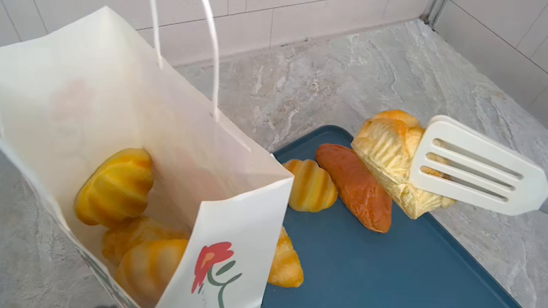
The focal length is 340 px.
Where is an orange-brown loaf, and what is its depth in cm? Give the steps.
Location: (363, 194)
Edges: (322, 144), (389, 227)
Size in pixels = sqrt((389 - 322)^2 + (227 - 144)^2) = 107 px
Actual size: about 14.4 cm
Distance from the camera = focal length * actual size / size in pixels = 340 * 14.4 / 107 = 45.8 cm
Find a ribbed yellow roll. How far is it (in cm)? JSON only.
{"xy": [312, 192], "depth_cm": 44.9}
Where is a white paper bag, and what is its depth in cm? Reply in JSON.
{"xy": [79, 92], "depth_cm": 29.5}
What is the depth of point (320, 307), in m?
0.398
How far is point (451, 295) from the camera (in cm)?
42.7
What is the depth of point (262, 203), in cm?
20.0
